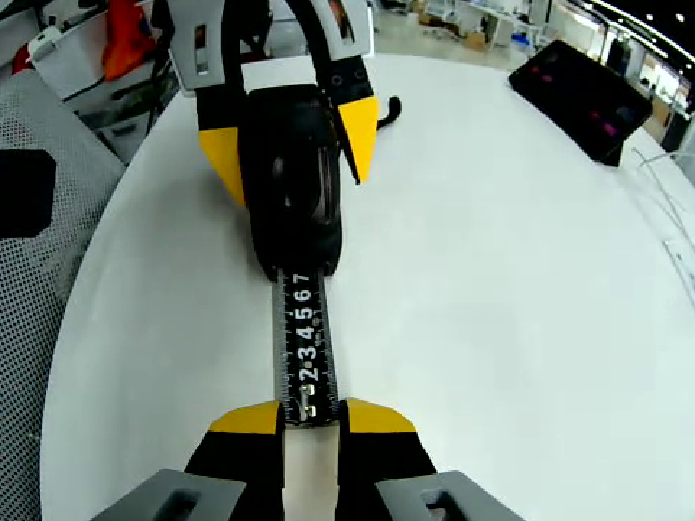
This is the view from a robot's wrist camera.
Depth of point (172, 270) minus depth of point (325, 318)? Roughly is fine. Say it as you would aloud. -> Twenty-six millimetres.
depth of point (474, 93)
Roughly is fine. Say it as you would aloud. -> Three hundred forty-five millimetres.
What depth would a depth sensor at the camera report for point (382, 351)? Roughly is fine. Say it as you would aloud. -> One hundred forty-eight millimetres.
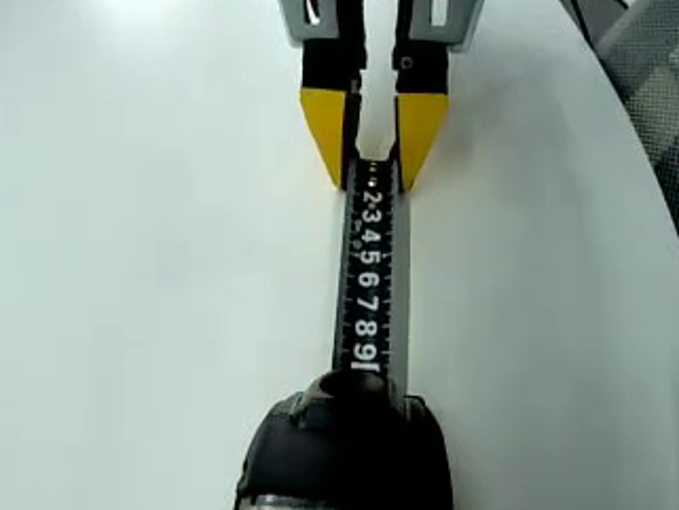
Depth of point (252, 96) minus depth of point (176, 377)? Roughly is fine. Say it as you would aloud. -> Eighty-nine millimetres.
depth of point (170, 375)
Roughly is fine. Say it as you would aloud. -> One hundred seventy-eight millimetres.
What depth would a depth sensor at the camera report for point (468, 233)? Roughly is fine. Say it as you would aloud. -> Two hundred six millimetres.
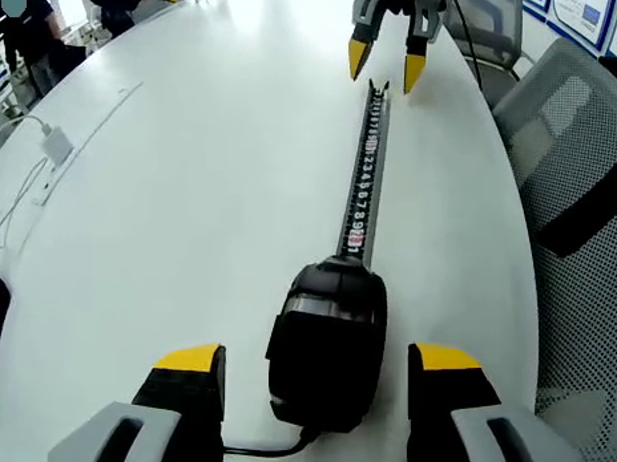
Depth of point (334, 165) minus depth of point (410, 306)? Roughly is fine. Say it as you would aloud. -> Sixty-eight millimetres.
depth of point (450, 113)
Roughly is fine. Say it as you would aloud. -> Three hundred millimetres.
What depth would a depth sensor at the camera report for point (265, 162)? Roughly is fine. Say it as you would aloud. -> Two hundred sixty-seven millimetres.
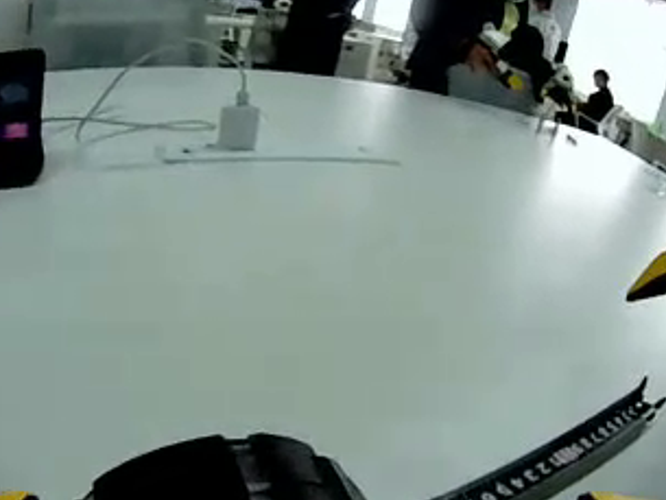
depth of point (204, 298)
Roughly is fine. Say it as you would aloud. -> Two hundred eighty-three millimetres.
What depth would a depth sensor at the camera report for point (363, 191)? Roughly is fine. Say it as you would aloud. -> Four hundred ninety-four millimetres.
